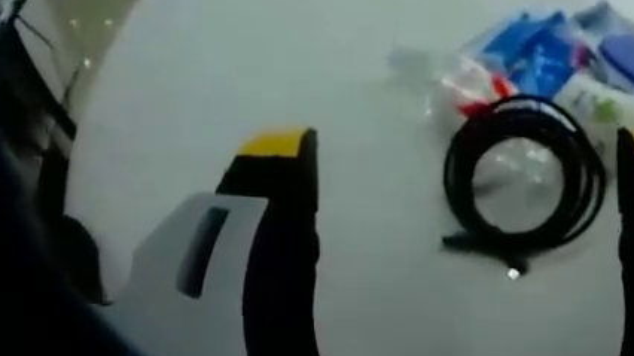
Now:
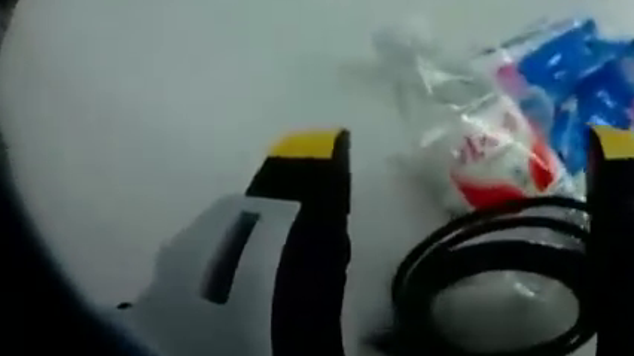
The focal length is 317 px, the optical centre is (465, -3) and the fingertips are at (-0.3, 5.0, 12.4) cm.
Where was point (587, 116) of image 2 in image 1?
[535, 68]
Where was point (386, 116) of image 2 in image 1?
[409, 102]
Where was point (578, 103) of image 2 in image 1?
[526, 61]
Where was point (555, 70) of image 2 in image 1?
[504, 45]
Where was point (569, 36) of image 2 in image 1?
[508, 23]
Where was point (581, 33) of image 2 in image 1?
[517, 19]
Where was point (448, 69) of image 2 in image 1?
[441, 65]
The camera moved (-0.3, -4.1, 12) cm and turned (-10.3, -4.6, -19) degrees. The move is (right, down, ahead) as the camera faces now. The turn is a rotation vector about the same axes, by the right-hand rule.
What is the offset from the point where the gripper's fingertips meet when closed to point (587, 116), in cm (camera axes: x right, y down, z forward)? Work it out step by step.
In image 1: (535, 68)
Lens distortion: too large to triangulate
Depth ≈ 20.0 cm
Right of the camera ≈ 8.6 cm
Down from the camera ≈ 8.4 cm
Offset = (right, down, depth) - fingertips = (8.6, 8.4, 20.0) - (-0.3, 5.0, 12.4) = (8.9, 3.4, 7.6) cm
Between the fingers? no
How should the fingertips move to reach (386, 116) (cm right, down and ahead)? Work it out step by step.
In image 1: (409, 102)
Lens distortion: small
Without the rotation = (409, 102) rotated by (10.3, 4.6, 19) degrees = (416, 23)
Parallax in y = 23 - 116 = -93 px
Pixels from centre = 23 - (-3) = 26 px
Depth = (focal length × move down - pixels from centre × move ahead) / parallax = (317 × (-4.1) - 26 × 12) / (-93) = (-1299.7 - 312) / (-93) = -1611.7 / (-93) = 17.3 cm
Right of the camera ≈ -4.6 cm
Down from the camera ≈ 7.0 cm
Offset = (right, down, depth) - fingertips = (-4.6, 7.0, 17.3) - (-0.3, 5.0, 12.4) = (-4.3, 2.0, 4.9) cm
Between the fingers? no
